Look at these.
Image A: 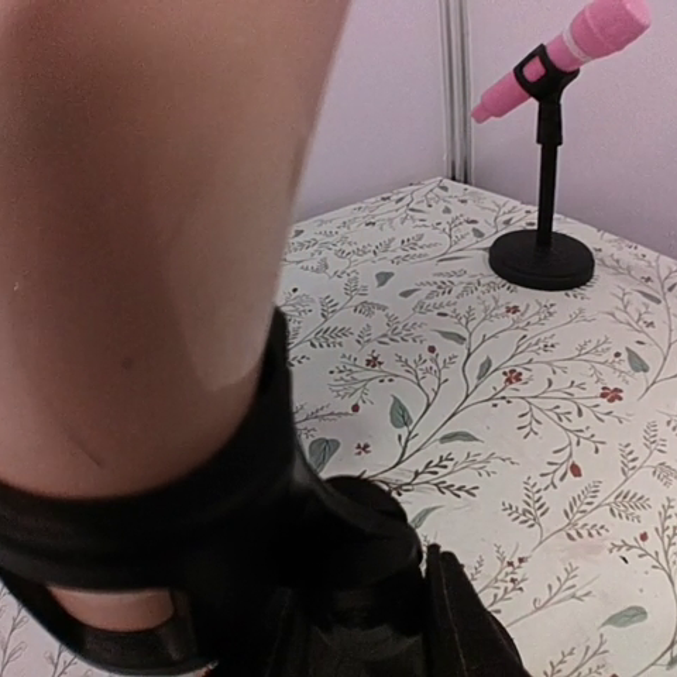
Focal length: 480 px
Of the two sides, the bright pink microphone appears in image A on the right.
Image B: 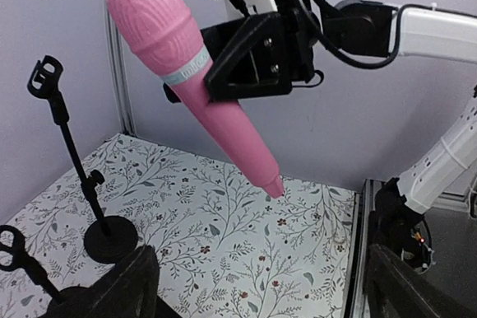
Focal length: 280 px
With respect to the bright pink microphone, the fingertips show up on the right side of the frame.
